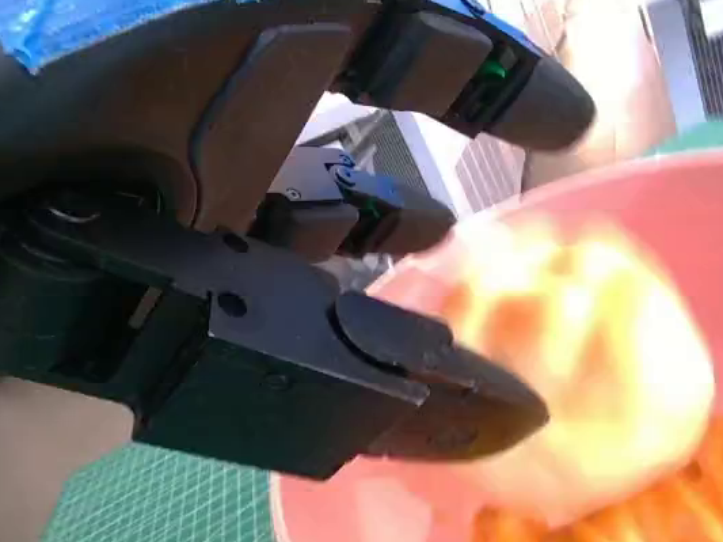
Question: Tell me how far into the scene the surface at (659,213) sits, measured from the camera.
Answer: Roughly 0.202 m.

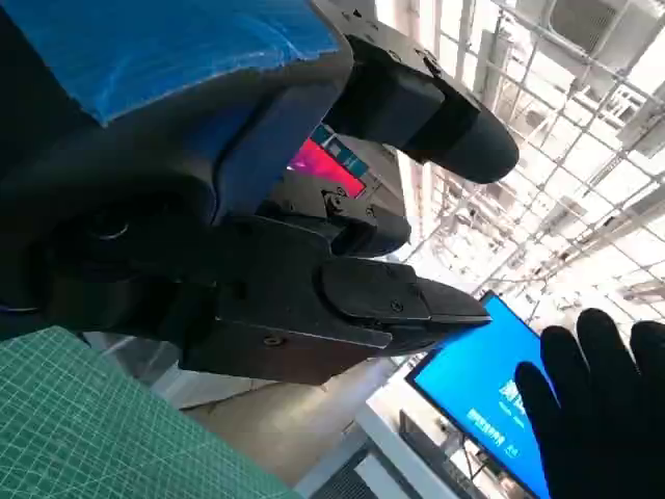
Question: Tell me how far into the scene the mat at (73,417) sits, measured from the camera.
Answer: Roughly 0.330 m.

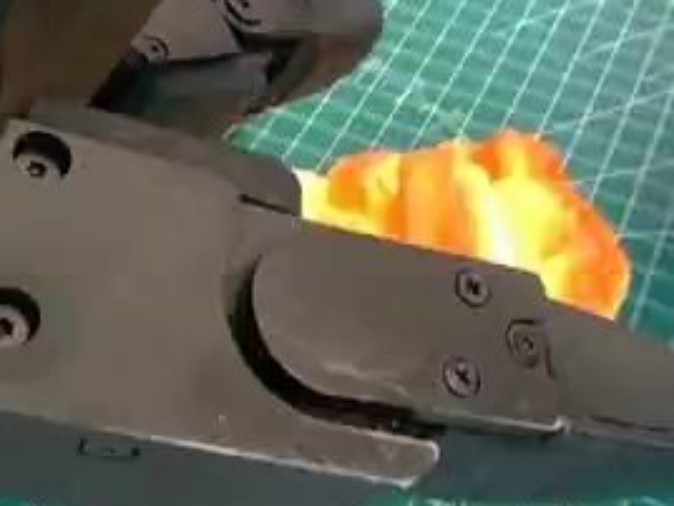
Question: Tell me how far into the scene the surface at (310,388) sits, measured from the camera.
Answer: Roughly 0.074 m.

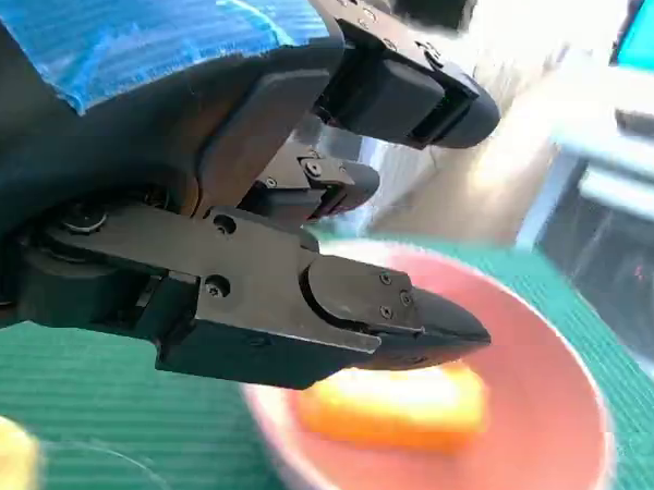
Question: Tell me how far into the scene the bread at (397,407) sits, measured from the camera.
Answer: Roughly 0.258 m.

